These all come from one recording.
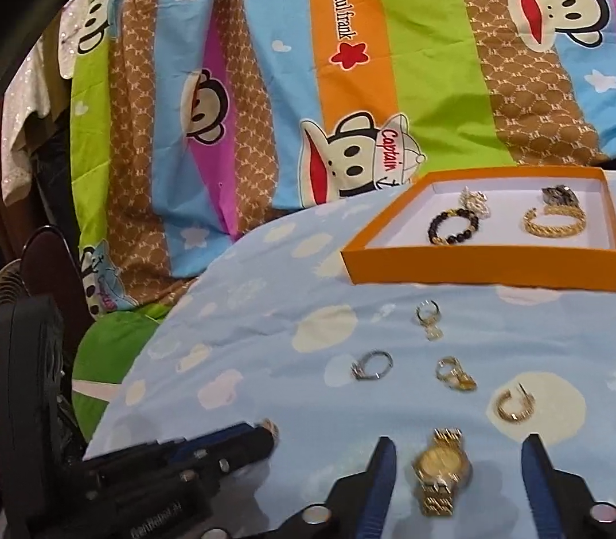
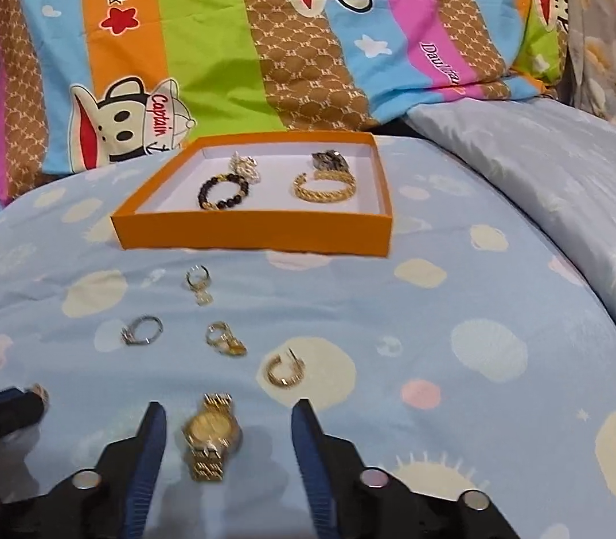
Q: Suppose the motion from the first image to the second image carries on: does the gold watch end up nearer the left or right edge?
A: left
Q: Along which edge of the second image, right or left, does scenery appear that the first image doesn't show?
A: right
